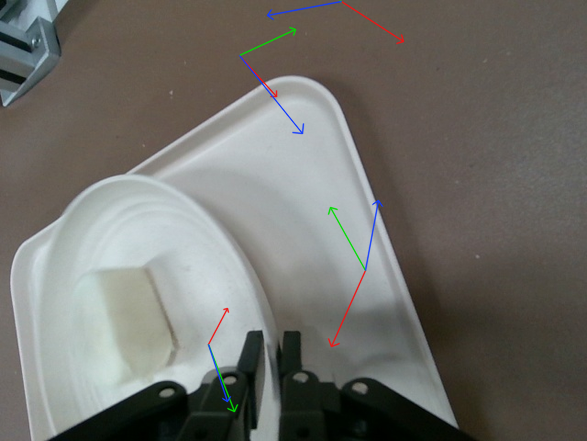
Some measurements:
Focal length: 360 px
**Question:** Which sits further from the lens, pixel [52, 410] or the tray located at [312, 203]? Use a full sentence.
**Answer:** When the tray located at [312, 203] and pixel [52, 410] are compared by camera distance, the farther is pixel [52, 410].

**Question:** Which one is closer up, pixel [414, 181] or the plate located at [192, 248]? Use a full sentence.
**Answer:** Between pixel [414, 181] and the plate located at [192, 248], the one that comes first in depth is pixel [414, 181].

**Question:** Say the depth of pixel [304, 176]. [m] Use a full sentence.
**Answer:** The photo places pixel [304, 176] at a depth of 0.183 metres.

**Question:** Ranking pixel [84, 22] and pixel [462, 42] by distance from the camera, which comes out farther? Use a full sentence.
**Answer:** Of pixel [84, 22] and pixel [462, 42], the one sitting further away is pixel [84, 22].

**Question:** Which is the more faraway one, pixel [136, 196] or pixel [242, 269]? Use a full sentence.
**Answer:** Of pixel [136, 196] and pixel [242, 269], the one with the larger depth is pixel [136, 196].

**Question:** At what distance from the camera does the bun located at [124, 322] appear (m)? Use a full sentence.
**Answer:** The bun located at [124, 322] has a depth from the camera of 0.191 metres.

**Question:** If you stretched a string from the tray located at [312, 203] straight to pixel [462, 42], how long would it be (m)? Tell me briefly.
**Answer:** Straight-line distance, the tray located at [312, 203] to pixel [462, 42]: 0.097 metres.

